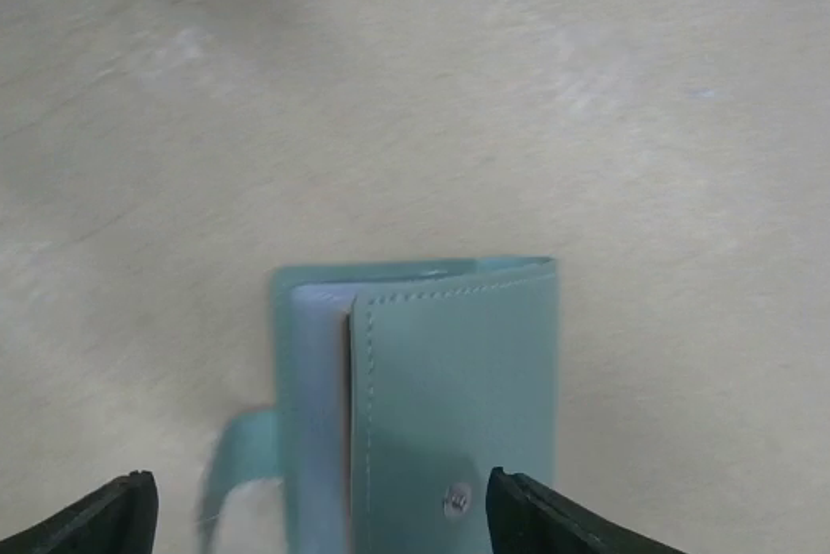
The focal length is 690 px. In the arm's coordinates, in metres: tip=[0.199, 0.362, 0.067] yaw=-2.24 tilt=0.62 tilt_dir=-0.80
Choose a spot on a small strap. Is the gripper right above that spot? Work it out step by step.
Small strap: pixel (248, 461)
Going straight down, the gripper lands at: (305, 445)
Error right in the picture ~ -0.016 m
Error up in the picture ~ -0.007 m
Picture right, in the arm's axes = (cos(yaw), sin(yaw)) = (cos(-2.24), sin(-2.24)) = (-0.620, -0.784)
Picture up, in the arm's axes = (-sin(yaw), cos(yaw)) = (0.784, -0.620)
Move = error right * picture right + error up * picture up = -0.016 * (-0.620, -0.784) + (-0.007) * (0.784, -0.620) = (0.004, 0.017) m
Target = tip + move = (0.199, 0.362) + (0.004, 0.017) = (0.203, 0.379) m
Distance to move = sqrt(0.004**2 + 0.017**2) = 0.017 m
Lined up (within 0.02 m)? 0.017 < 0.02, so yes
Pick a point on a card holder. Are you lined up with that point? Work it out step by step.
Card holder: pixel (416, 342)
Going straight down, the gripper lands at: (305, 445)
Error right in the picture ~ 0.023 m
Error up in the picture ~ 0.034 m
Picture right, in the arm's axes = (cos(yaw), sin(yaw)) = (cos(-2.24), sin(-2.24)) = (-0.620, -0.784)
Picture up, in the arm's axes = (-sin(yaw), cos(yaw)) = (0.784, -0.620)
Move = error right * picture right + error up * picture up = 0.023 * (-0.620, -0.784) + 0.034 * (0.784, -0.620) = (0.012, -0.039) m
Target = tip + move = (0.199, 0.362) + (0.012, -0.039) = (0.211, 0.323) m
Distance to move = sqrt(0.012**2 + (-0.039)**2) = 0.041 m
Lined up (within 0.02 m)? 0.041 >= 0.02, so no
